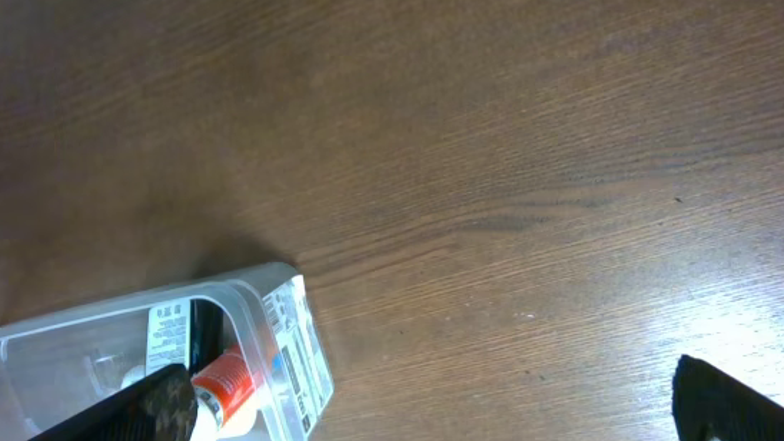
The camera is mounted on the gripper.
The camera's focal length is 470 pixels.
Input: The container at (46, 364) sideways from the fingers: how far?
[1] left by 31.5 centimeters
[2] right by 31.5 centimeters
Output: 1
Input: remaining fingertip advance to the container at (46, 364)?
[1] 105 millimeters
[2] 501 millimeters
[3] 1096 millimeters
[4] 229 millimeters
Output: 4
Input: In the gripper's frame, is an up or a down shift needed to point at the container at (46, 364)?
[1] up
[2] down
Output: 2
